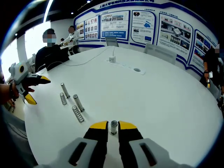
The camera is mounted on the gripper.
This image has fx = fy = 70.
(1) Distance of point [130, 70] relative to the gripped pin at [113, 123]? Answer in a sentence.
Solution: Measured point to point, the gripped pin at [113, 123] and point [130, 70] are 0.320 m apart.
(2) Are the camera and the gripped pin at [113, 123] more than 0.048 m apart? Answer yes or no.
Solution: yes
(3) From the camera's point of view, which is nearer: point [68, 74] or point [92, 33]? Answer in a sentence.
Solution: Comparing how far point [68, 74] and point [92, 33] are from the camera, the nearer is point [68, 74].
(4) What is the distance between the camera and point [174, 99]? Answer in a sentence.
Solution: The picture puts point [174, 99] at a depth of 0.225 m.
(5) How far off is point [58, 80] from whoever took this picture? Answer in a sentence.
Solution: From the lens, point [58, 80] is about 0.293 m away.
(6) What's the depth of point [130, 70] in this frame? Answer in a sentence.
Solution: In camera coordinates, point [130, 70] has a depth of 0.381 m.
(7) Distance of point [157, 103] from the lens? Answer in a sentence.
Solution: The range from the camera to point [157, 103] is 0.213 m.
(8) How far does point [157, 103] sit from point [174, 99]? Answer in a sentence.
Solution: The real-world distance between point [174, 99] and point [157, 103] is approximately 0.102 m.
